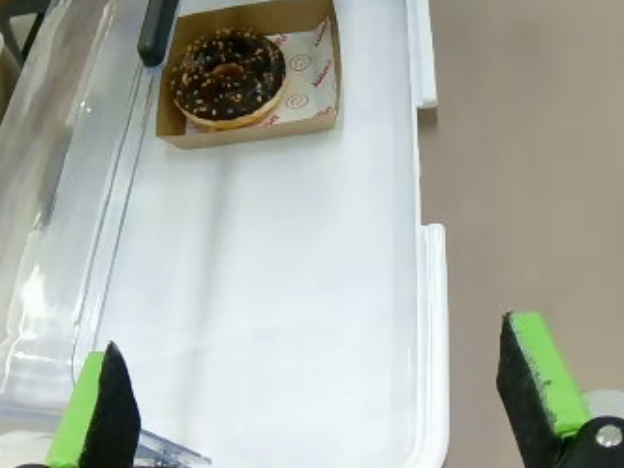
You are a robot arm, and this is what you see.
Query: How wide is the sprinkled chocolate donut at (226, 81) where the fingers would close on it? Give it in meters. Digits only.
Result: 0.092
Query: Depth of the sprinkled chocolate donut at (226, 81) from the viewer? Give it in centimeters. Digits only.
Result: 53.1
